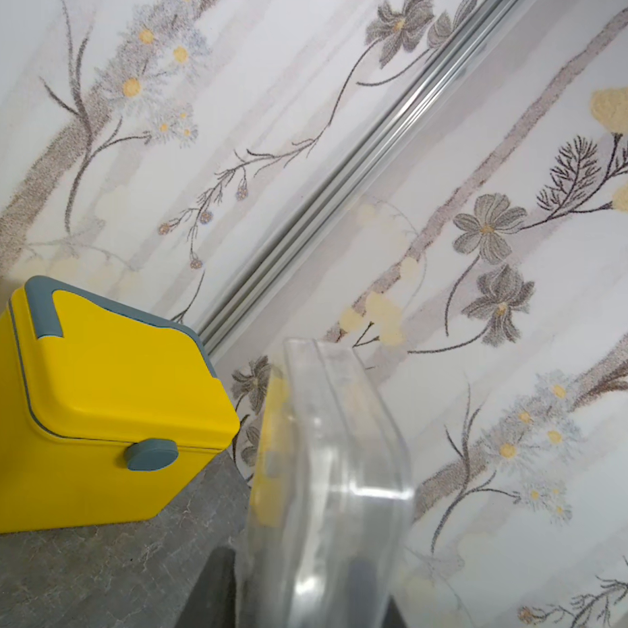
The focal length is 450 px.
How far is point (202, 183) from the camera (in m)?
0.591
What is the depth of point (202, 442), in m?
0.430
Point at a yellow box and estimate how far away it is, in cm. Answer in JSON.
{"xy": [90, 413], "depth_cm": 32.8}
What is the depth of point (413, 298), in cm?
68.5
